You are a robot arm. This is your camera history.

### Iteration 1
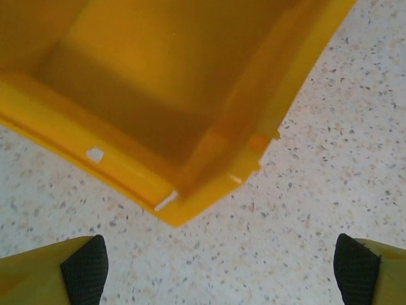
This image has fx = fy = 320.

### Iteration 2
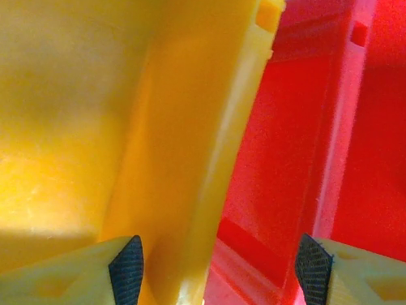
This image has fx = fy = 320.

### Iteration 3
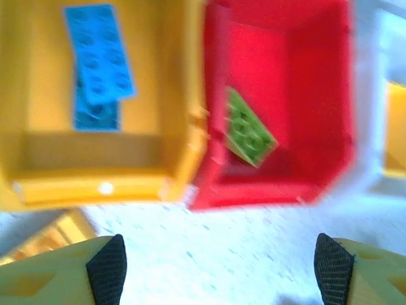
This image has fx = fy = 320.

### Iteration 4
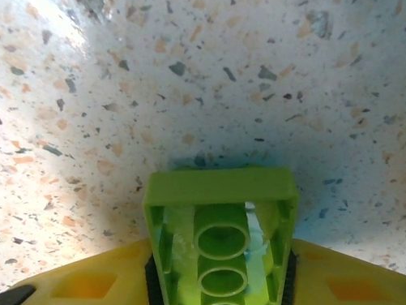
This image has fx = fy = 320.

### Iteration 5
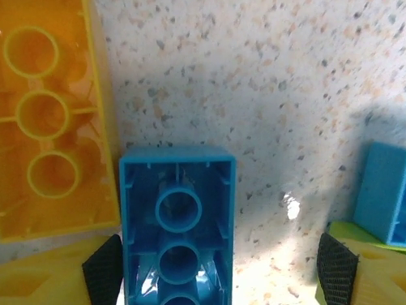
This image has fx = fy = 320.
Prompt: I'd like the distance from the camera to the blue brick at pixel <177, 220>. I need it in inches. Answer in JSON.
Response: {"answer_in": 3.7}

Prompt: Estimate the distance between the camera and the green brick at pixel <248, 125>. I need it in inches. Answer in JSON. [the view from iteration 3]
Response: {"answer_in": 10.5}

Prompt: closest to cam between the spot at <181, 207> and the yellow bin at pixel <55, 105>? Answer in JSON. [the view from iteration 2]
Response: {"answer": "spot at <181, 207>"}

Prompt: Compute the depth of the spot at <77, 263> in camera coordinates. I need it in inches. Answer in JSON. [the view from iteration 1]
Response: {"answer_in": 3.1}

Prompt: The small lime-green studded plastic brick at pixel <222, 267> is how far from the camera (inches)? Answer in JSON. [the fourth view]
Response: {"answer_in": 3.0}

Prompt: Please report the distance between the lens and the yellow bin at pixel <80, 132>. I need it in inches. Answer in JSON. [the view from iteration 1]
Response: {"answer_in": 5.7}

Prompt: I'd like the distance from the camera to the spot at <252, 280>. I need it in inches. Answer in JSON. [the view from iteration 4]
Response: {"answer_in": 3.4}

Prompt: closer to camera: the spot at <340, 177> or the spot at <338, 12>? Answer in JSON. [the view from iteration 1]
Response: {"answer": "spot at <338, 12>"}

